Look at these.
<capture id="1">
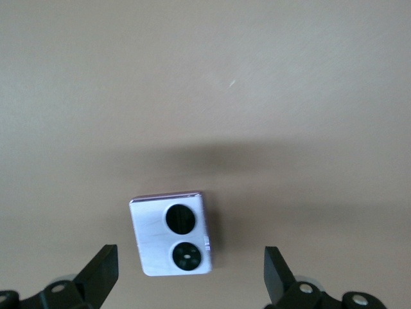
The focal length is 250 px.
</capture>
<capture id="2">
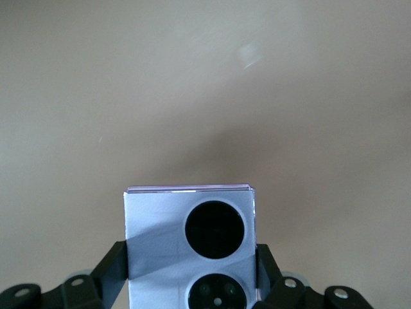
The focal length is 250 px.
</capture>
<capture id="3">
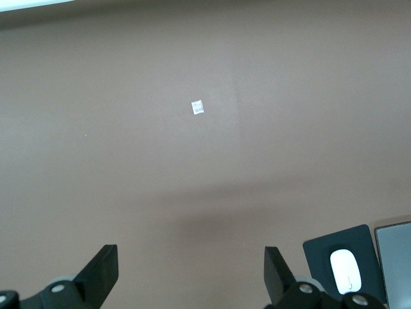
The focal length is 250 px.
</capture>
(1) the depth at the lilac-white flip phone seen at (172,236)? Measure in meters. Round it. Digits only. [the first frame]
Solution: 0.25
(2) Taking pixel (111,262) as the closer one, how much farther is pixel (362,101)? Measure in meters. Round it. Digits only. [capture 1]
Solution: 0.08
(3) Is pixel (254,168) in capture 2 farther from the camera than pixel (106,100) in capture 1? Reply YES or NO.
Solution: YES.
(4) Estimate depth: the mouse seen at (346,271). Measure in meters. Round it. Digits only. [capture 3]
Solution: 0.59
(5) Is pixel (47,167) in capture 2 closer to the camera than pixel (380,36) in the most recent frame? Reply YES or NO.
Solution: YES.
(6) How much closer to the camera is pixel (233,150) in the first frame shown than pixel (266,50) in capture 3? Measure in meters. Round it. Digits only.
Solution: 0.33
